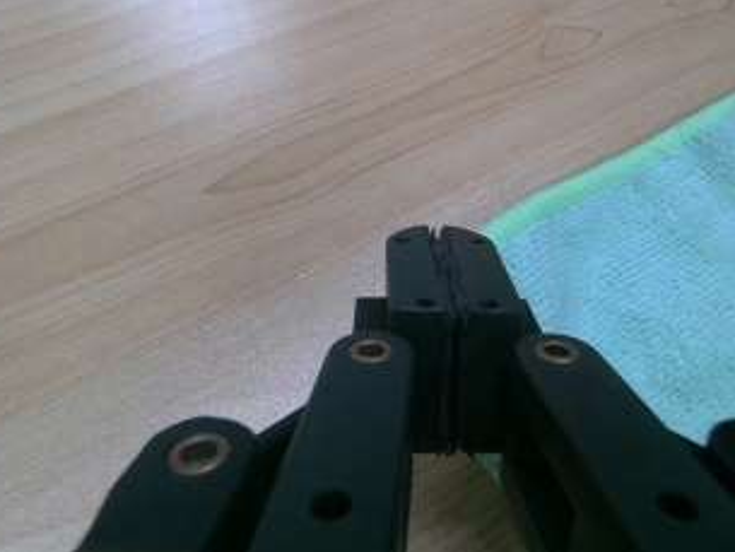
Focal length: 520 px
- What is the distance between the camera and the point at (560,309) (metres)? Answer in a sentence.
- Seen from the camera, the point at (560,309) lies at a depth of 0.125 m.
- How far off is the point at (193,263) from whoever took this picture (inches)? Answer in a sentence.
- The z-distance from the camera to the point at (193,263) is 5.5 in.
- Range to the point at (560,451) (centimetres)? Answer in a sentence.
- The z-distance from the camera to the point at (560,451) is 6.2 cm.
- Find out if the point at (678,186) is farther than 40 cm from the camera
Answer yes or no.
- no
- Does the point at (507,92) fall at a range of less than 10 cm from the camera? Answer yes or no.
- no
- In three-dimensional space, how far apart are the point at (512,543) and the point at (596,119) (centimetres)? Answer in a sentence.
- Between the point at (512,543) and the point at (596,119), the distance is 13.6 cm.
